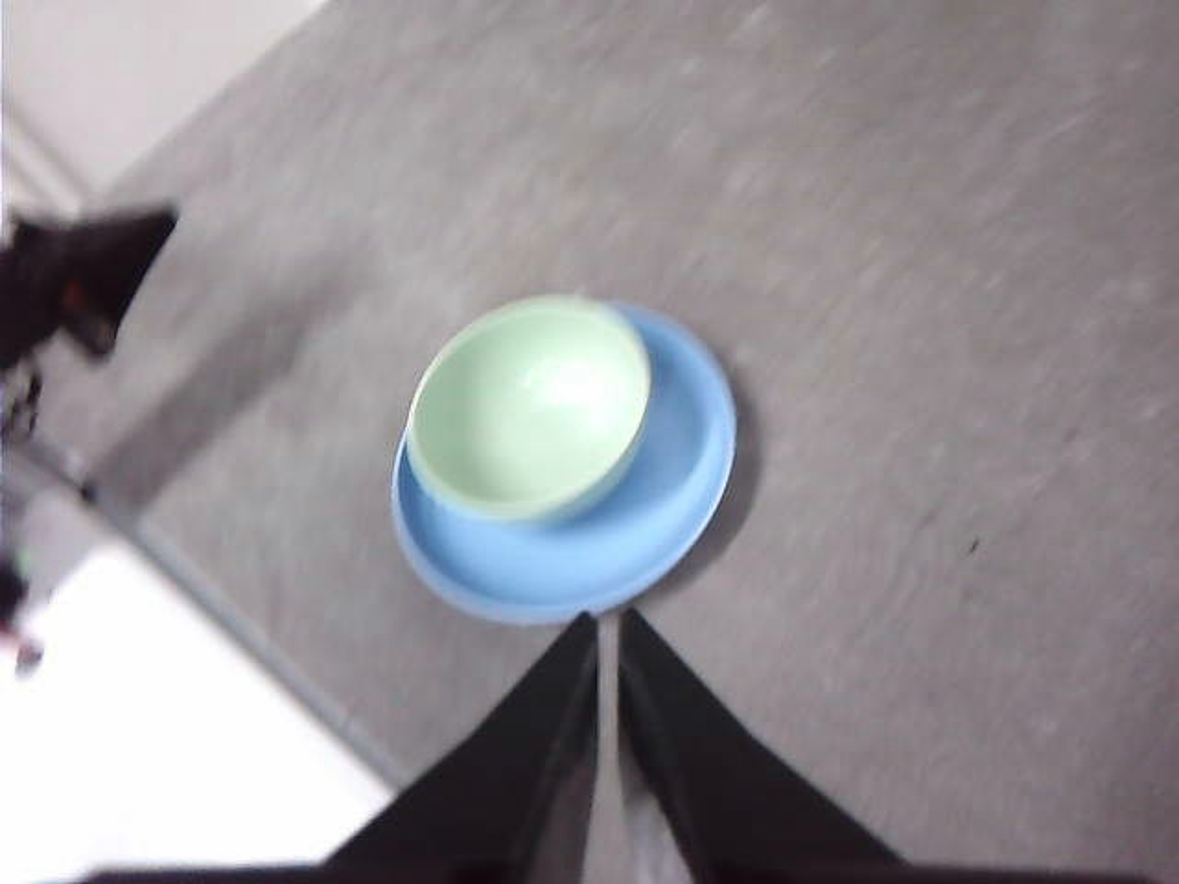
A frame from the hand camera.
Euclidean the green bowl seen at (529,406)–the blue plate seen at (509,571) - 4 inches
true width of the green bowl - 5 inches
